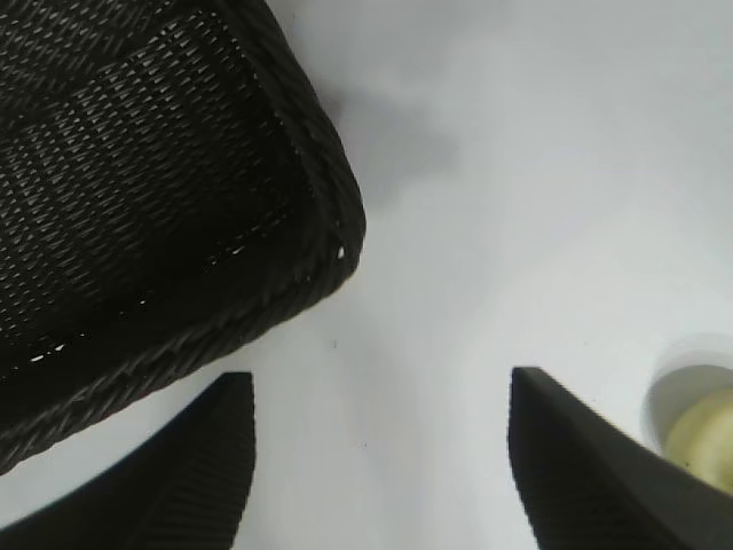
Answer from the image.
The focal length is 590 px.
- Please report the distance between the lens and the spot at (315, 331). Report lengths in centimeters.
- I'd say 32.3 centimeters.
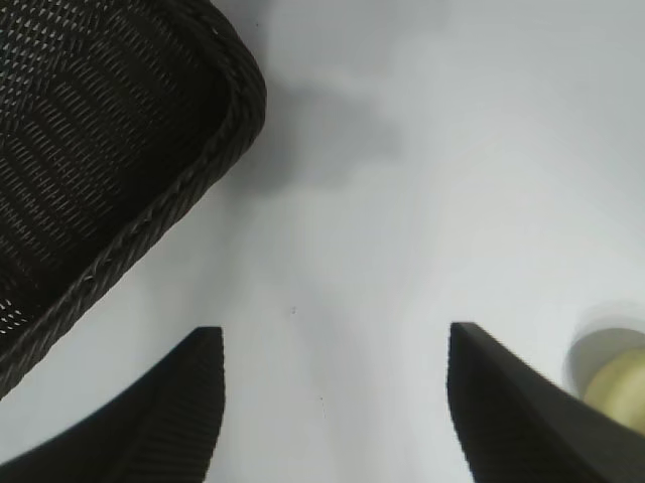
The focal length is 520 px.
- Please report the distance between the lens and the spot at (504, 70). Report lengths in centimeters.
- I'd say 29.5 centimeters.
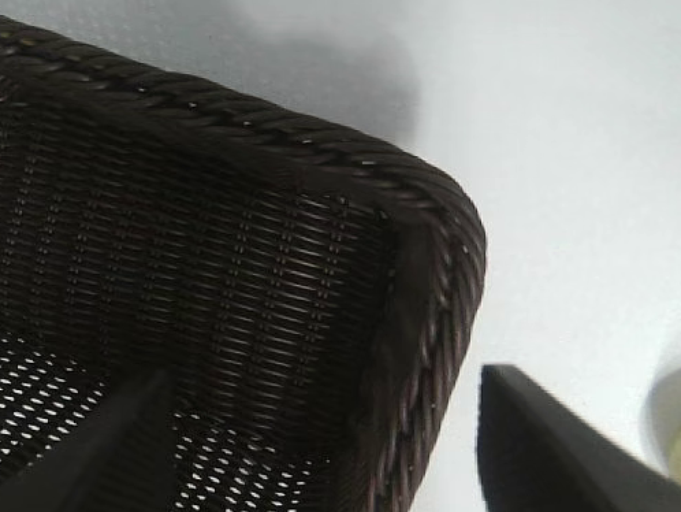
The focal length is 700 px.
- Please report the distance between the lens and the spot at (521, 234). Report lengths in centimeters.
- I'd say 30.6 centimeters.
